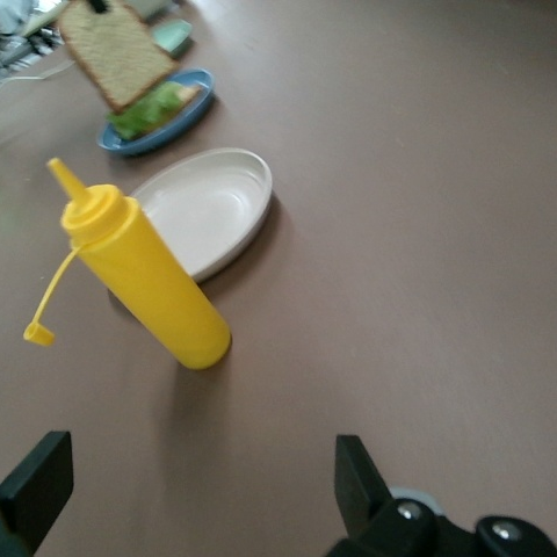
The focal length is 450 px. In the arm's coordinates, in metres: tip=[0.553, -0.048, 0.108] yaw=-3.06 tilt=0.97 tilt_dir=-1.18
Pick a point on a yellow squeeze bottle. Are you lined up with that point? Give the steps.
Yellow squeeze bottle: pixel (109, 229)
Where the gripper would land if lowered straight down: (303, 529)
Error right in the image ≈ -0.042 m
Error up in the image ≈ 0.109 m
Image right, in the arm's axes = (cos(yaw), sin(yaw)) = (cos(-3.06), sin(-3.06)) = (-0.997, -0.082)
Image up, in the arm's axes = (-sin(yaw), cos(yaw)) = (0.082, -0.997)
Move = error right × image right + error up × image up = -0.042 × (-0.997, -0.082) + 0.109 × (0.082, -0.997) = (0.051, -0.105) m
New position = tip + move = (0.553, -0.048) + (0.051, -0.105) = (0.604, -0.153) m
Length of the move = √(0.051² + (-0.105)²) = 0.117 m
Lined up (within 0.02 m)? 0.117 ≥ 0.02, so no
